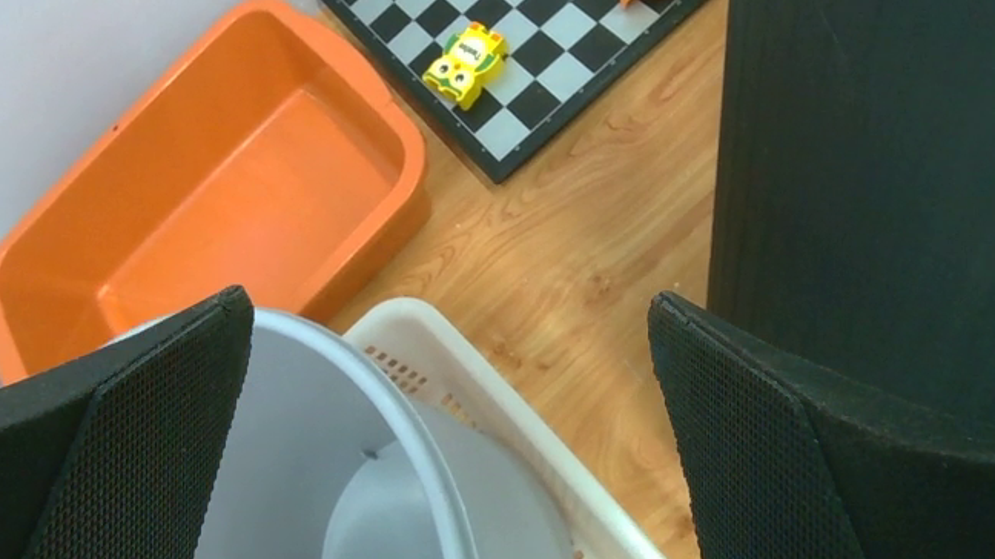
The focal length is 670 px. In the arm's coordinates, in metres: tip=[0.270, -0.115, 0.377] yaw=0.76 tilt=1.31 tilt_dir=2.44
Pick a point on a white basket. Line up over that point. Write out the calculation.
White basket: at (418, 347)
Going straight down, the gripper lands at: (641, 442)
Error right in the image ~ -0.137 m
Error up in the image ~ 0.059 m
Image right, in the arm's axes = (cos(yaw), sin(yaw)) = (cos(0.76), sin(0.76)) = (0.725, 0.689)
Image up, in the arm's axes = (-sin(yaw), cos(yaw)) = (-0.689, 0.725)
Move = error right * image right + error up * image up = -0.137 * (0.725, 0.689) + 0.059 * (-0.689, 0.725) = (-0.140, -0.052) m
New position = tip + move = (0.270, -0.115) + (-0.140, -0.052) = (0.130, -0.167) m
Distance to move = sqrt((-0.140)**2 + (-0.052)**2) = 0.149 m
Already lined up (within 0.02 m)? 0.149 >= 0.02, so no
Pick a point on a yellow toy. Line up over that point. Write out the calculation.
Yellow toy: at (469, 63)
Going straight down, the gripper lands at: (641, 442)
Error right in the image ~ -0.110 m
Error up in the image ~ 0.308 m
Image right, in the arm's axes = (cos(yaw), sin(yaw)) = (cos(0.76), sin(0.76)) = (0.725, 0.689)
Image up, in the arm's axes = (-sin(yaw), cos(yaw)) = (-0.689, 0.725)
Move = error right * image right + error up * image up = -0.110 * (0.725, 0.689) + 0.308 * (-0.689, 0.725) = (-0.292, 0.148) m
New position = tip + move = (0.270, -0.115) + (-0.292, 0.148) = (-0.022, 0.033) m
Distance to move = sqrt((-0.292)**2 + 0.148**2) = 0.327 m
Already lined up (within 0.02 m)? 0.327 >= 0.02, so no
